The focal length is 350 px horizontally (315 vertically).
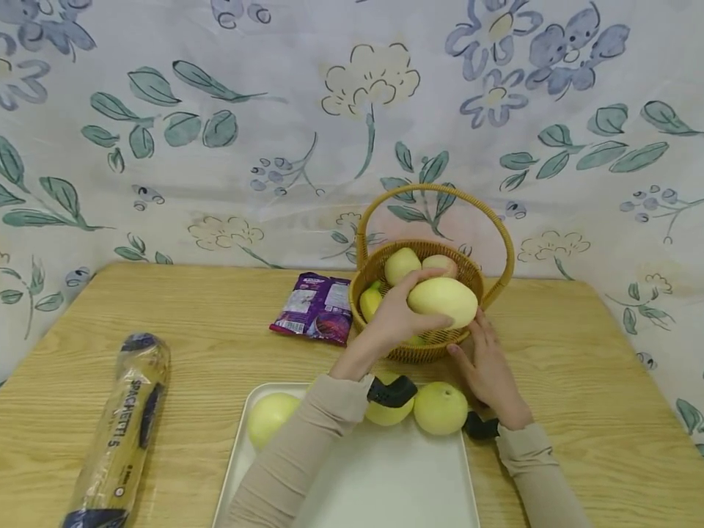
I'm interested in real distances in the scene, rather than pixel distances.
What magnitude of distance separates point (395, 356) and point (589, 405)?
1.019 feet

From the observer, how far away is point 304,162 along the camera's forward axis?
54.7 centimetres

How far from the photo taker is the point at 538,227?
2.035 ft

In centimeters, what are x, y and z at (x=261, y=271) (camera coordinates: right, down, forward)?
(-17.9, 1.6, 71.6)

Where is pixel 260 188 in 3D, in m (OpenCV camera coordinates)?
(-0.145, -0.135, 0.578)

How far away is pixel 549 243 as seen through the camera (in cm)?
64.2

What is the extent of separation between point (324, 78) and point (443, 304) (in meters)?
0.35

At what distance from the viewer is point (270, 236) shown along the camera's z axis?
66.3 centimetres

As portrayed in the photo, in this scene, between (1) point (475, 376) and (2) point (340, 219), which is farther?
(2) point (340, 219)

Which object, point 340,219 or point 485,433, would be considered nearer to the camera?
point 485,433

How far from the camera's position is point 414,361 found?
56.1 centimetres

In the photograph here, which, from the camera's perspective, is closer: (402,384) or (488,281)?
(402,384)

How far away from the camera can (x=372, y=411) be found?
0.47 meters

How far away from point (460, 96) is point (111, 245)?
66.2cm

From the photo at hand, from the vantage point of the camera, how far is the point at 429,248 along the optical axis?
679 millimetres

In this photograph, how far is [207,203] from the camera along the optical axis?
1.998 ft

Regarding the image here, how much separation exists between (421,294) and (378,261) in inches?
9.69

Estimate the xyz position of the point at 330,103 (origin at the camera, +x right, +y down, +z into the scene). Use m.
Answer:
(-0.028, -0.242, 0.477)

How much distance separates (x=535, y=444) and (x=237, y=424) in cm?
38.5

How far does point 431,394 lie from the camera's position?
1.472 feet

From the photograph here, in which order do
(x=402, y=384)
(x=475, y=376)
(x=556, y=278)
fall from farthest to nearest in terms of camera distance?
(x=556, y=278) → (x=475, y=376) → (x=402, y=384)

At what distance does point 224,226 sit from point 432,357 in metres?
0.44

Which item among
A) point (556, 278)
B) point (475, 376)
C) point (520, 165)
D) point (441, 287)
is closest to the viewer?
point (441, 287)
